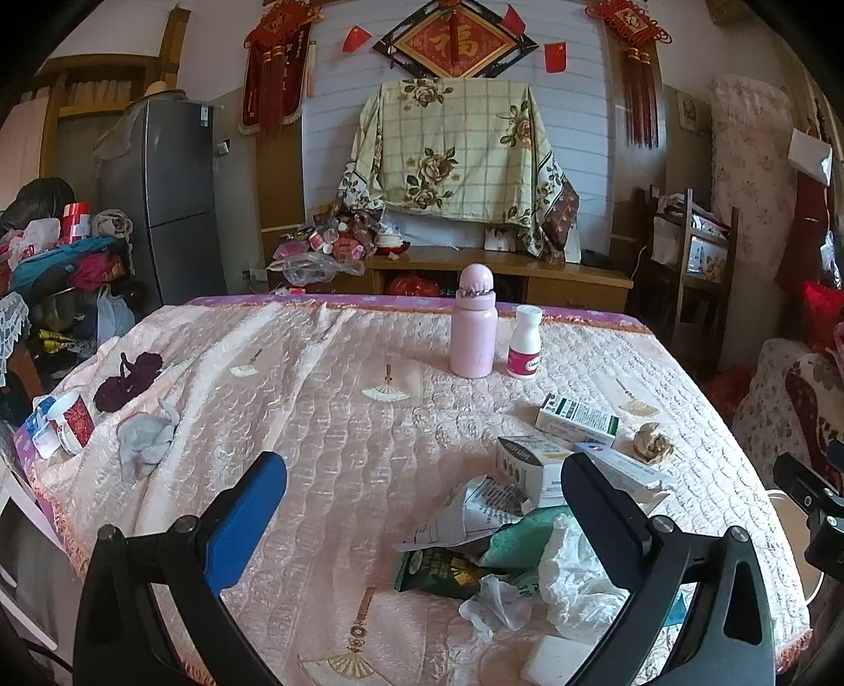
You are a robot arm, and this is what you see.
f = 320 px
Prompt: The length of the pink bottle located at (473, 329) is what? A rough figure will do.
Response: 7 in

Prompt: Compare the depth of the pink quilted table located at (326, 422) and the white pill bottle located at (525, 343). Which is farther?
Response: The white pill bottle

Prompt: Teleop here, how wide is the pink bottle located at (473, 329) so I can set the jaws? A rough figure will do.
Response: 3 in

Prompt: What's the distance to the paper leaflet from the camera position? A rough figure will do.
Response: 8 in

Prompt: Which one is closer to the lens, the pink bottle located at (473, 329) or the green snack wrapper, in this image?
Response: The green snack wrapper

